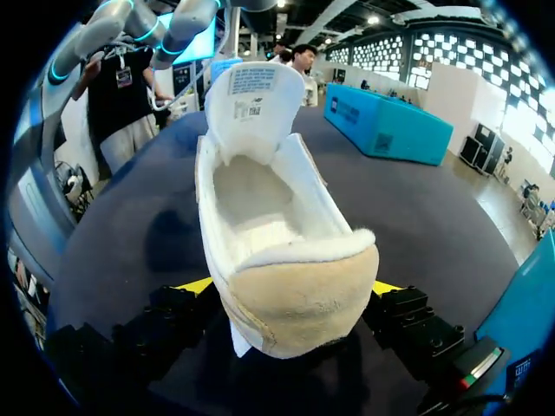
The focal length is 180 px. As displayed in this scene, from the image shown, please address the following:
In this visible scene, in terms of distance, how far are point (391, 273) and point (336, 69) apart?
7.001 meters

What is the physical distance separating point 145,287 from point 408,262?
0.991 feet

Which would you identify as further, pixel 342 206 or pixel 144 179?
pixel 144 179

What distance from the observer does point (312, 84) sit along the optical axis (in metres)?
1.339

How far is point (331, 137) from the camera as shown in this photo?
0.453 meters

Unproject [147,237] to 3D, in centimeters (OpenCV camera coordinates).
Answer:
(-18.7, 3.2, 18.6)

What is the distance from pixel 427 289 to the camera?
0.497ft

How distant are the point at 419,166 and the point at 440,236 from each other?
10.14 inches

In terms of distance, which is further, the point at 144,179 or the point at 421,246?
the point at 144,179

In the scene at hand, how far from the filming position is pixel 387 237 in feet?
0.686

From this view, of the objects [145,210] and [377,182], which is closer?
[145,210]

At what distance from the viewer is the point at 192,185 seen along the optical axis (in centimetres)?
26.9

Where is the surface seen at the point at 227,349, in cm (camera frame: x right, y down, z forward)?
(-5.1, 11.2, 11.2)

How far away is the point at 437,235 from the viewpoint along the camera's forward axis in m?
0.213

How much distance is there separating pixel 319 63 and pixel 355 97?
21.923 feet

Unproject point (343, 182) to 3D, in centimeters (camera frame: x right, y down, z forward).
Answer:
(9.0, -5.1, 29.3)

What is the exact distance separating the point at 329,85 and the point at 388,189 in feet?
1.600

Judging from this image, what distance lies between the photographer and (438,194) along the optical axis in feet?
0.970

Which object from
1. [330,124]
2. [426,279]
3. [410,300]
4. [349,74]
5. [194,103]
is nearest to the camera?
[410,300]

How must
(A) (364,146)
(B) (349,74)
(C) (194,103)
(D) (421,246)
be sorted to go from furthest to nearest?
(B) (349,74) → (C) (194,103) → (A) (364,146) → (D) (421,246)

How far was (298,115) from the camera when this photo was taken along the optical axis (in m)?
0.621

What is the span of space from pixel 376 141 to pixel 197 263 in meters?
0.408

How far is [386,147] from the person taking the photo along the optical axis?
0.367 m
